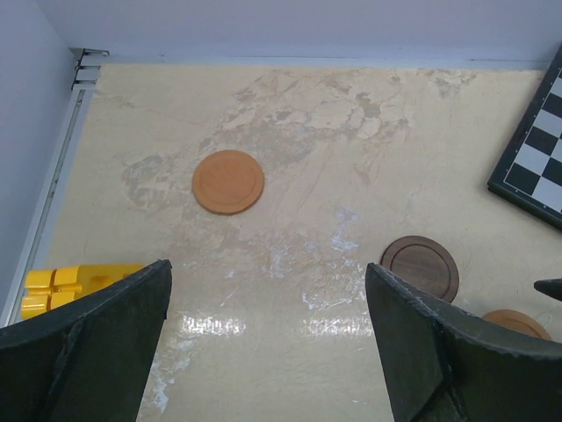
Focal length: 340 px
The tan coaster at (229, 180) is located 11.6 in from the end effector's fingertips.
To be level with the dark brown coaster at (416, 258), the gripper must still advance 5.6 in.
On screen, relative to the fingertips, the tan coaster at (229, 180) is higher.
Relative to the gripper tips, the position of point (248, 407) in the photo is lower.
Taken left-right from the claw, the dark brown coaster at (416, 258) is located 6.3 in to the right.
